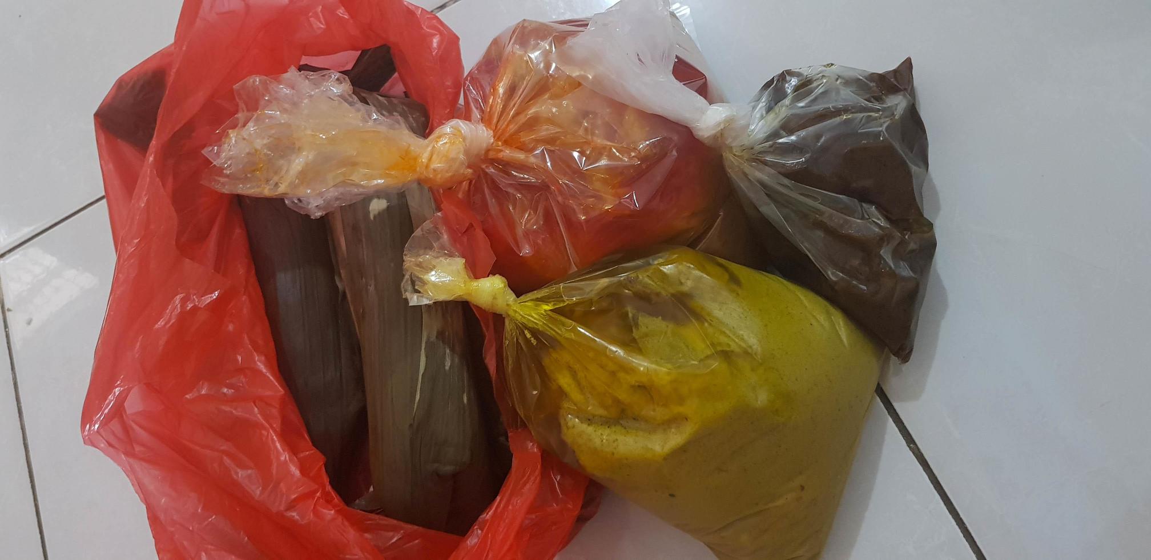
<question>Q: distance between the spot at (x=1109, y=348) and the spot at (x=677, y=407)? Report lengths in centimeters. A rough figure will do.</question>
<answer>22 centimeters</answer>
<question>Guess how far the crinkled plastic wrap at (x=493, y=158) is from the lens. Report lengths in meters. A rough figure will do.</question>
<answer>0.38 meters</answer>
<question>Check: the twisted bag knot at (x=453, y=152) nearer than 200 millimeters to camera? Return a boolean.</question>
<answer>false</answer>
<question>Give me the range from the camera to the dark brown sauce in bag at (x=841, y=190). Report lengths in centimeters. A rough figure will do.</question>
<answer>37 centimeters</answer>
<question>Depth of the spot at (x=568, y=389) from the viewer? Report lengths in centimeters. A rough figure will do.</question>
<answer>36 centimeters</answer>
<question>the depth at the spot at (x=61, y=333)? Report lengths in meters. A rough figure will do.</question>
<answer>0.49 meters</answer>
